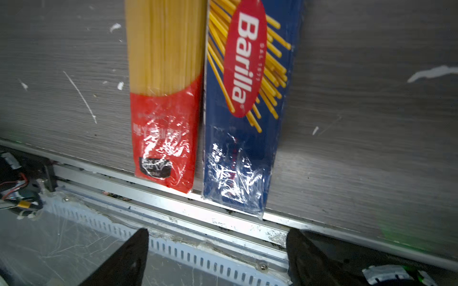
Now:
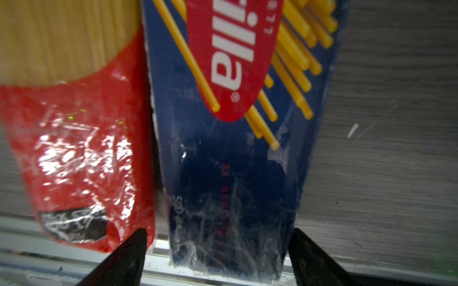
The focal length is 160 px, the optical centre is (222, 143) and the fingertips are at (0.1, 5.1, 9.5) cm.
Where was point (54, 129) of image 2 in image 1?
[157, 116]
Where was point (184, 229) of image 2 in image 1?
[212, 173]
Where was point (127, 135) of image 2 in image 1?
[188, 122]
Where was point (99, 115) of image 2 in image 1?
[177, 111]
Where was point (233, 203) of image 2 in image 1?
[240, 160]
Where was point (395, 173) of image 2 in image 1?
[345, 160]
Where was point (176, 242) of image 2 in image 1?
[207, 180]
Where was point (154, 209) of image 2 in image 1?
[194, 169]
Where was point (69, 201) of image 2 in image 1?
[155, 153]
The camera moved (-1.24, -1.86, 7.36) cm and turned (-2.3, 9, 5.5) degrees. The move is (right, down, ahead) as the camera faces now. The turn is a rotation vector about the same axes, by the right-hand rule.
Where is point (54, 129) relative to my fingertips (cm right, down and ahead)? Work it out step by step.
Same point in image 1: (157, 116)
Lens distortion: small
Without the rotation = (157, 116) rotated by (2.3, -9, -5.5) degrees = (122, 115)
Shift in x = 122 - 54 = 68 px
Pixels from centre = 122 - 222 = -100 px
Depth = (focal length × move right - pixels from centre × move ahead) / shift = (160 × (-1.24) - (-100) × 7.36) / 68 = (-198.4 - (-736)) / 68 = 537.6 / 68 = 7.9 cm
Right of the camera = (x - centre x) × depth / focal length = (54 - 222) × 7.9 / 160 = -8.3 cm
Down from the camera = (y - centre y) × depth / focal length = (129 - 143) × 7.9 / 160 = -0.7 cm
From the fingertips = (right, down, depth) - fingertips = (-8.3, -0.7, 7.9) - (0.1, 5.1, 9.5) = (-8.4, -5.8, -1.6) cm
Would closing now pinch that exact spot? no
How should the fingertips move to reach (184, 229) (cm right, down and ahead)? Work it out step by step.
Same point in image 1: (212, 173)
Lens distortion: small
Without the rotation = (212, 173) rotated by (2.3, -9, -5.5) degrees = (189, 169)
Shift in y = 169 - 229 = -60 px
Pixels from centre = 169 - 143 = 26 px
Depth = (focal length × move down - pixels from centre × move ahead) / shift = (160 × (-1.86) - 26 × 7.36) / (-60) = (-297.6 - 191.36) / (-60) = -488.96 / (-60) = 8.1 cm
Right of the camera ≈ -1.9 cm
Down from the camera ≈ 4.1 cm
From the fingertips = (right, down, depth) - fingertips = (-1.9, 4.1, 8.1) - (0.1, 5.1, 9.5) = (-2.0, -1.0, -1.4) cm
Would closing now pinch that exact spot? maybe
